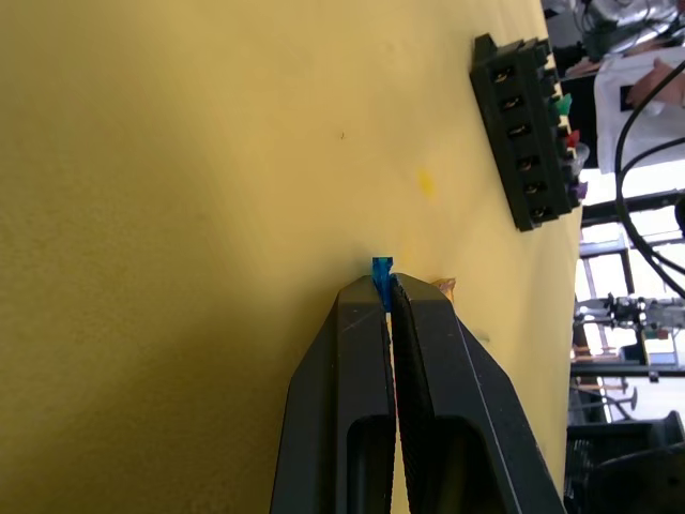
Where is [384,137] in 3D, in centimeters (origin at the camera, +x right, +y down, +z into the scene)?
(1.3, -3.4, 12.2)

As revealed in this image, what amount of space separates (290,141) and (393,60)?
67 millimetres

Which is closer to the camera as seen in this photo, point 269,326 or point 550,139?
point 269,326

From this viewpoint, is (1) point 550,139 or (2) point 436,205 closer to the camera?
(2) point 436,205

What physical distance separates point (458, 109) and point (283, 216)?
0.13m

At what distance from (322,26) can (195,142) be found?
56 mm

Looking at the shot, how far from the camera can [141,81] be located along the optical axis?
6.7cm

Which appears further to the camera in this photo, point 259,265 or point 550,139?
point 550,139

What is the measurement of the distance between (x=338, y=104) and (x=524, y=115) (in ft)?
0.45

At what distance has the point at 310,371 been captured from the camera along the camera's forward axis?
0.07m

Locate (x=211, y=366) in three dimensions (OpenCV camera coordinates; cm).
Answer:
(-2.1, 1.8, 6.8)

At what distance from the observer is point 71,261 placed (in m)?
0.06

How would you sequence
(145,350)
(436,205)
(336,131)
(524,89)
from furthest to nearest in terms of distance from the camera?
(524,89)
(436,205)
(336,131)
(145,350)

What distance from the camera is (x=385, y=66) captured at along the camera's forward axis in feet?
0.43

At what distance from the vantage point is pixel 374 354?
66 millimetres

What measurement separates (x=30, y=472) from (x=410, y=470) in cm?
5.3

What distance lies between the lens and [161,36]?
0.233 ft

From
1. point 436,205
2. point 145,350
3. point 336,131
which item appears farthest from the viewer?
point 436,205

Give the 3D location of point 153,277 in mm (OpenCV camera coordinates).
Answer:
(-28, 3, 63)

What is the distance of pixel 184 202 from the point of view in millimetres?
69

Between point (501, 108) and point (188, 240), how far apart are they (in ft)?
0.61

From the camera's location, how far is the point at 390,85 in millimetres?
131

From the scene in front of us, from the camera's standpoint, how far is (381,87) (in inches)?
4.97
